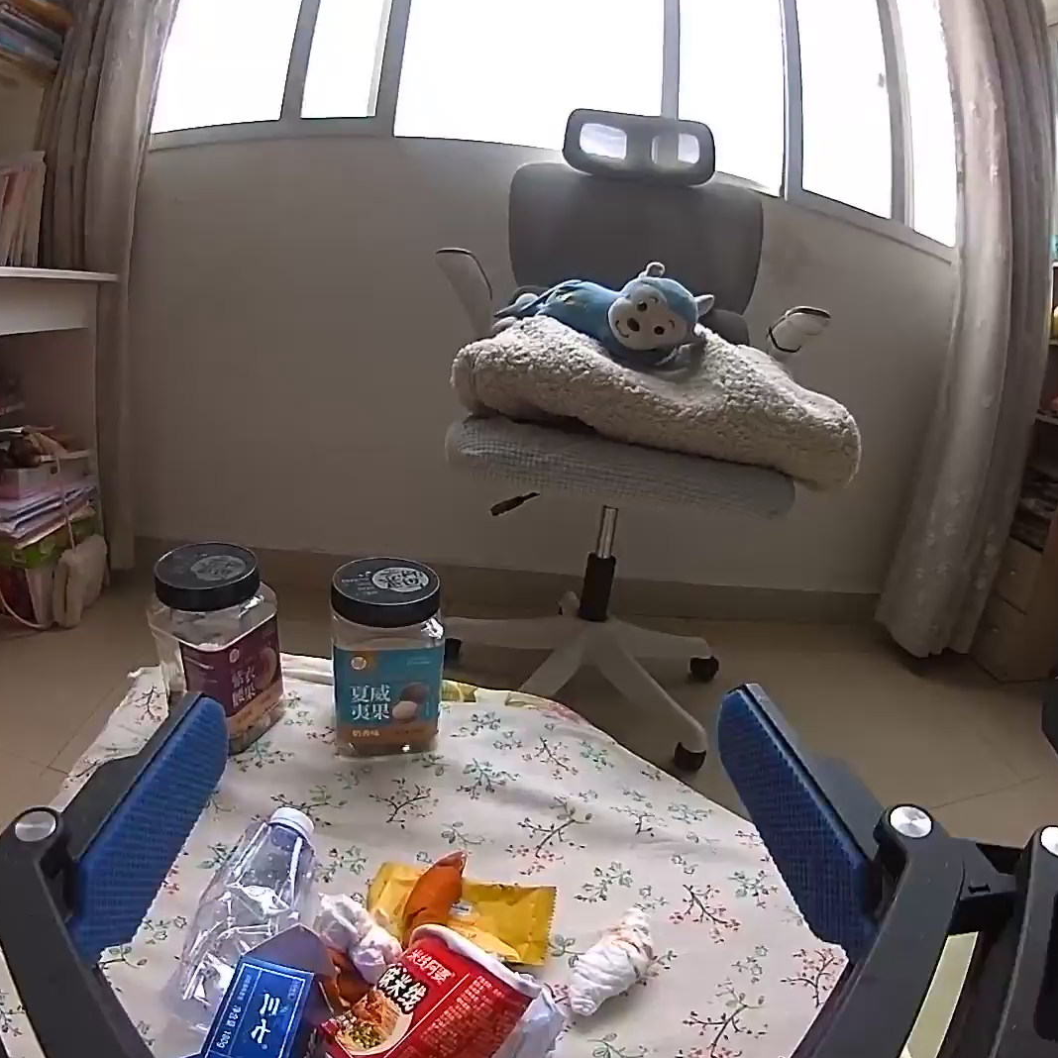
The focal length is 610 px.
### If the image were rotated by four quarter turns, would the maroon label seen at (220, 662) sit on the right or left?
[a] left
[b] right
[a] left

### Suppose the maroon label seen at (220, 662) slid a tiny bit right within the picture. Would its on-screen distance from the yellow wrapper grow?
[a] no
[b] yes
[a] no

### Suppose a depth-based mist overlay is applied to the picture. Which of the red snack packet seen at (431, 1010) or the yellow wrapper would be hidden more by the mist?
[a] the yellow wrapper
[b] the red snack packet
[a] the yellow wrapper

